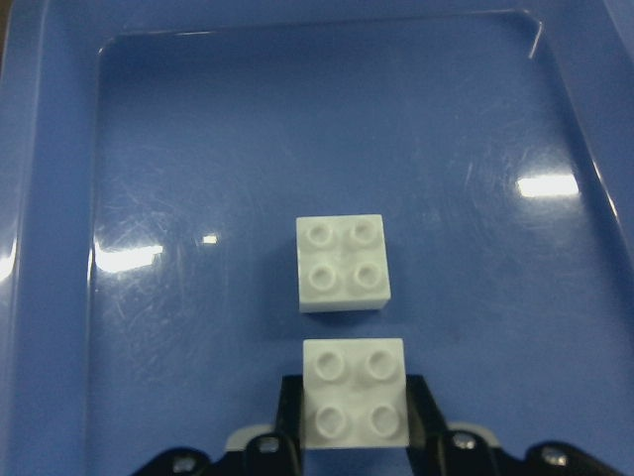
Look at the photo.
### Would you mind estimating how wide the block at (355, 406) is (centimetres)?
Close to 3.1 cm.

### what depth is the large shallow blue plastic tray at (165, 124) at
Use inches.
The large shallow blue plastic tray at (165, 124) sits about 8.0 in away.

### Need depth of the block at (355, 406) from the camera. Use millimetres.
It's about 137 mm away.

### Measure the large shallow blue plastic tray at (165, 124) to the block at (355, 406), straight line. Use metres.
It comes to 0.143 m.

